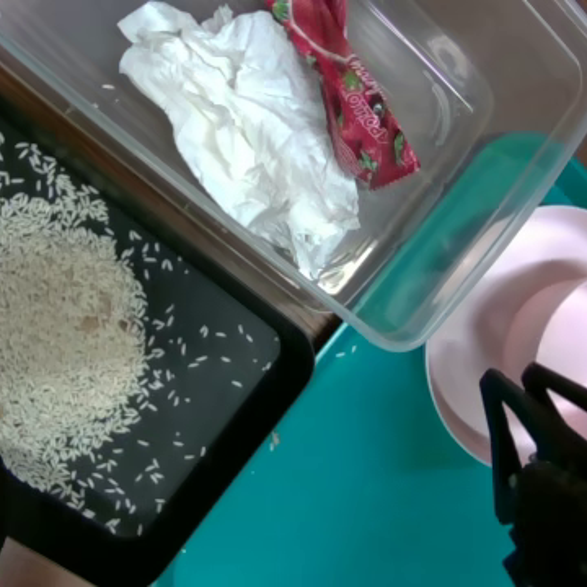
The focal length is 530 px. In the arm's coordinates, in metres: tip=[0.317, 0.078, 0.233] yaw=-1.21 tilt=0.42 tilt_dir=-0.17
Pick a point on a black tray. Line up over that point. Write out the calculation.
Black tray: pixel (124, 560)
Going straight down, the gripper lands at: (178, 312)
Error right in the picture: about -0.034 m
Error up in the picture: about -0.156 m
Picture right, in the arm's axes = (cos(yaw), sin(yaw)) = (cos(-1.21), sin(-1.21)) = (0.353, -0.936)
Picture up, in the arm's axes = (-sin(yaw), cos(yaw)) = (0.936, 0.353)
Move = error right * picture right + error up * picture up = -0.034 * (0.353, -0.936) + (-0.156) * (0.936, 0.353) = (-0.158, -0.023) m
New position = tip + move = (0.317, 0.078) + (-0.158, -0.023) = (0.159, 0.055) m
Distance to move = sqrt((-0.158)^2 + (-0.023)^2) = 0.160 m
Lined up before moving (within 0.02 m)? 0.160 >= 0.02, so no
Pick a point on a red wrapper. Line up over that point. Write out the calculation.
Red wrapper: pixel (379, 160)
Going straight down, the gripper lands at: (178, 312)
Error right in the picture: about 0.104 m
Error up in the picture: about 0.089 m
Picture right, in the arm's axes = (cos(yaw), sin(yaw)) = (cos(-1.21), sin(-1.21)) = (0.353, -0.936)
Picture up, in the arm's axes = (-sin(yaw), cos(yaw)) = (0.936, 0.353)
Move = error right * picture right + error up * picture up = 0.104 * (0.353, -0.936) + 0.089 * (0.936, 0.353) = (0.120, -0.066) m
New position = tip + move = (0.317, 0.078) + (0.120, -0.066) = (0.437, 0.012) m
Distance to move = sqrt(0.120^2 + (-0.066)^2) = 0.137 m
Lined up before moving (within 0.02 m)? 0.137 >= 0.02, so no
